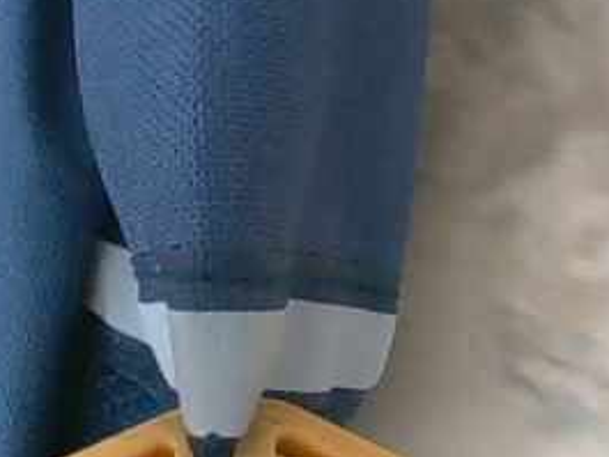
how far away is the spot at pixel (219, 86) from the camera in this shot ~82 mm.
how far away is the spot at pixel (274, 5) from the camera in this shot ~83 mm.
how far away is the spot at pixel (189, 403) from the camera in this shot ~83 mm.
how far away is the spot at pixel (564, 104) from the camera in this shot ~148 mm.
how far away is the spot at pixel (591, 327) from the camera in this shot ~149 mm.
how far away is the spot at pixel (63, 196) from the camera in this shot ~109 mm.
